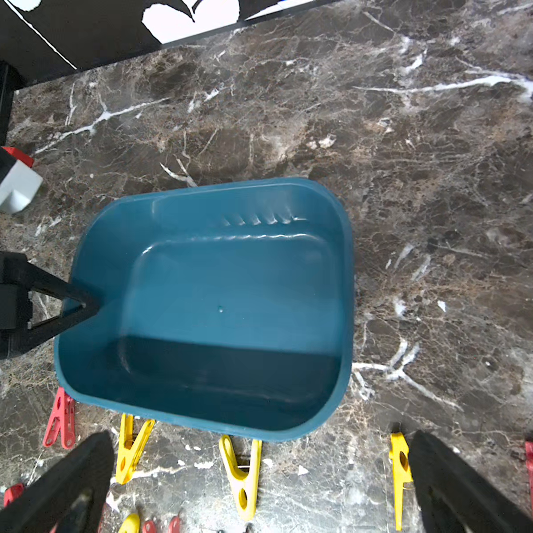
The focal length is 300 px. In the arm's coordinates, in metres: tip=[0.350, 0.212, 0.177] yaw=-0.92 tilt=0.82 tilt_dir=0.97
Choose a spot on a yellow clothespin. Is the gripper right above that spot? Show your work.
Yellow clothespin: pixel (244, 480)
Going straight down, the gripper lands at: (309, 412)
Offset right in the image ≈ -0.065 m
Offset up in the image ≈ -0.056 m
Image right, in the arm's axes = (cos(yaw), sin(yaw)) = (cos(-0.92), sin(-0.92)) = (0.606, -0.796)
Image up, in the arm's axes = (-sin(yaw), cos(yaw)) = (0.796, 0.606)
Move = offset right * image right + offset up * image up = -0.065 * (0.606, -0.796) + (-0.056) * (0.796, 0.606) = (-0.084, 0.018) m
Goal = tip + move = (0.350, 0.212) + (-0.084, 0.018) = (0.266, 0.230) m
Distance to move = sqrt((-0.084)^2 + 0.018^2) = 0.086 m
Lined up (within 0.02 m)? 0.086 >= 0.02, so no
